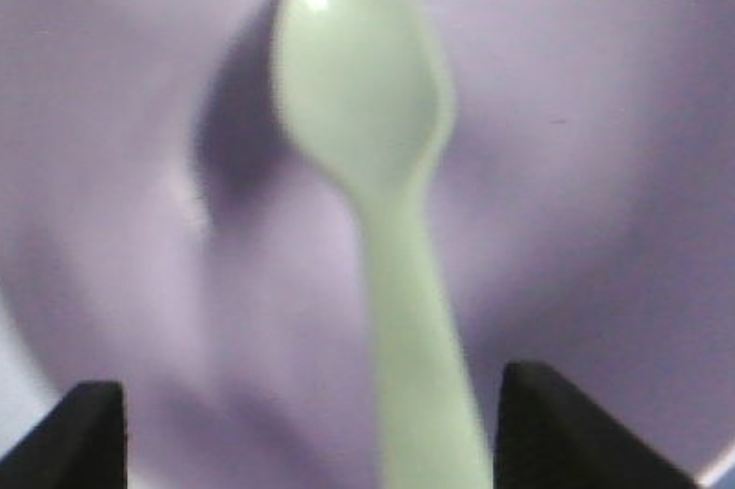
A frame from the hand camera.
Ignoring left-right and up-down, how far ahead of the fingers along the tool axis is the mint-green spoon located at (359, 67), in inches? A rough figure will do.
3 inches.
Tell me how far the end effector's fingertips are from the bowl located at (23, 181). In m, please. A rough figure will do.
0.06 meters.
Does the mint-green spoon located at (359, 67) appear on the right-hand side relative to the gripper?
Yes.
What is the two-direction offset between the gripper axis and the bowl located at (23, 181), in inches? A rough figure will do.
2 inches to the left, 1 inch up.
